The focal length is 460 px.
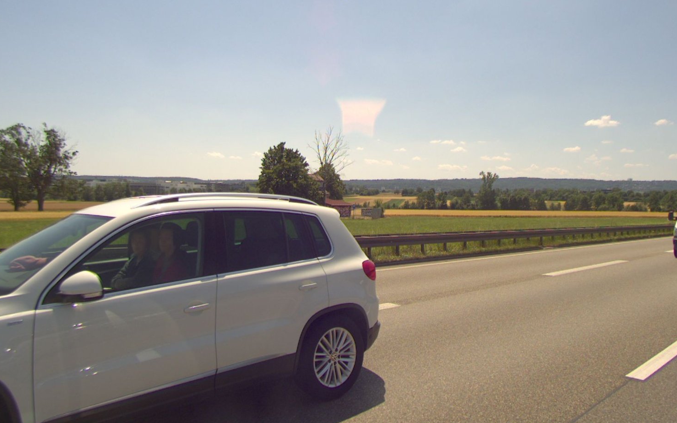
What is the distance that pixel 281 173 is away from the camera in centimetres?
7929

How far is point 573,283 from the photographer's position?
32.9 ft

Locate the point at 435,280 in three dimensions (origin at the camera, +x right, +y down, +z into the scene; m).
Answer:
(2.21, 1.50, 10.46)

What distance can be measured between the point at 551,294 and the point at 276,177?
220ft

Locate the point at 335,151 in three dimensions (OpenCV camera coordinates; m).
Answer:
(-0.64, -9.64, 75.69)

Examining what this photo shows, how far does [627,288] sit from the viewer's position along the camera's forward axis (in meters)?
9.45

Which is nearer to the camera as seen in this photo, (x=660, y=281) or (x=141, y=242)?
(x=141, y=242)

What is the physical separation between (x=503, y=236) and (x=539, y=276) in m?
7.90

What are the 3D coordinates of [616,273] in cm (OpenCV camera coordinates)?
(712, 152, 1188)

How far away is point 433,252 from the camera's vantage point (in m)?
15.8

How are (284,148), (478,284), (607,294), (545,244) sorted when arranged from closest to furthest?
1. (607,294)
2. (478,284)
3. (545,244)
4. (284,148)

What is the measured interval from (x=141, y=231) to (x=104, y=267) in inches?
26.9

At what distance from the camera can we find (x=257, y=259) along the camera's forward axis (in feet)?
12.1

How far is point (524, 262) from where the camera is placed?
46.7 feet

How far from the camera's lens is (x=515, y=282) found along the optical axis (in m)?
10.3

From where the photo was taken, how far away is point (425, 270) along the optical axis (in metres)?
12.2

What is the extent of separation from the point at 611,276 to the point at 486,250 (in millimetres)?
6273

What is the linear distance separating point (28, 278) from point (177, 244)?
102 cm

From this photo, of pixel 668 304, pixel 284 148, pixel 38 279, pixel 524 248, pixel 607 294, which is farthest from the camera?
pixel 284 148

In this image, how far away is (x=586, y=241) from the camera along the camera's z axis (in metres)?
24.1

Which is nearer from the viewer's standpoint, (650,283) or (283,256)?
(283,256)

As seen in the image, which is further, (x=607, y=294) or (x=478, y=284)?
(x=478, y=284)

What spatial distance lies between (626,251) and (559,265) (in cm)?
710
